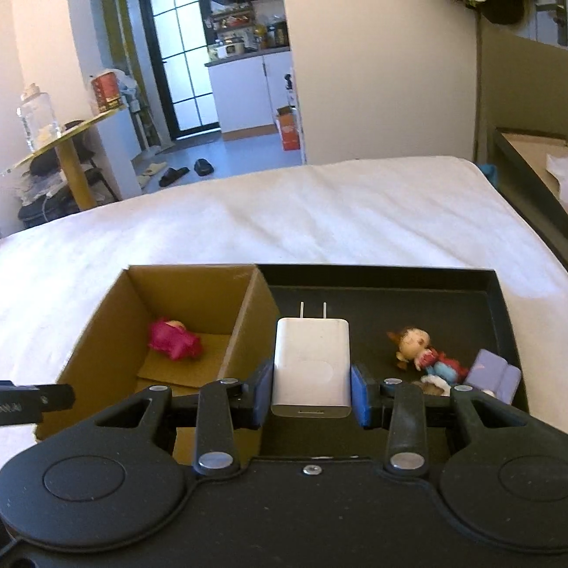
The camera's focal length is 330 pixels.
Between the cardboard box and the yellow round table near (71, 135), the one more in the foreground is the cardboard box.
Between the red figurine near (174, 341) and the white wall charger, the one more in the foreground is the white wall charger.
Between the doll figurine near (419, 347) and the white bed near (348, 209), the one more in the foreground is the doll figurine.
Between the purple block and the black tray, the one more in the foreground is the purple block.
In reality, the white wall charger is 30 mm wide.
